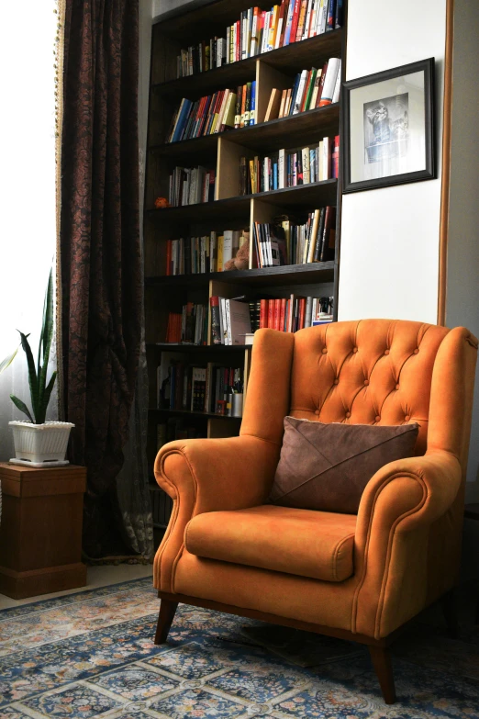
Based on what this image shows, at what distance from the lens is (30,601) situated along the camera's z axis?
2.64 meters

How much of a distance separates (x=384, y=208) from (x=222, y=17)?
1678 millimetres

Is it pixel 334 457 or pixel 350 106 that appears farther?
pixel 350 106

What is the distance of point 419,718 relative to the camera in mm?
1754

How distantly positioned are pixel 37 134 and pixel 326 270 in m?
1.42

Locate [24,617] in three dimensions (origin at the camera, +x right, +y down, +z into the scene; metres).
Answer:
(-0.73, 0.88, 2.45)

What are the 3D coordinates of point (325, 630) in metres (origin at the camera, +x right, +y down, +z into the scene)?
(0.22, 0.71, 1.88)

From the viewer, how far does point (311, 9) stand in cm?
330

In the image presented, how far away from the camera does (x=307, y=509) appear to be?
7.63ft

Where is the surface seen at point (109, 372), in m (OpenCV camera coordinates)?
(-0.59, 0.06, 3.28)

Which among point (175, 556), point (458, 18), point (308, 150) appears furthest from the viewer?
point (308, 150)

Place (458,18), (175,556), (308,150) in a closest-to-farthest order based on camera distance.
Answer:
(175,556) → (458,18) → (308,150)

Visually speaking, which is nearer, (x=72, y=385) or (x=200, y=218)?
(x=72, y=385)

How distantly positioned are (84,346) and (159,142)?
1397mm

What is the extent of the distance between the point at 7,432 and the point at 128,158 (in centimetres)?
143

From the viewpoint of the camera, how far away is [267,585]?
6.40ft

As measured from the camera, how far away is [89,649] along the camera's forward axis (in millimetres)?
2137

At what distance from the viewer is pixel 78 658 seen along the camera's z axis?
6.77 ft

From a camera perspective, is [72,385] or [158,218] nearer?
[72,385]

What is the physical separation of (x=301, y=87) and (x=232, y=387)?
1.47 metres

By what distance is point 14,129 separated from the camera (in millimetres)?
3141

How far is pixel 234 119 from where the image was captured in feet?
11.9

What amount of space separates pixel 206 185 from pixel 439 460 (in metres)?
2.31
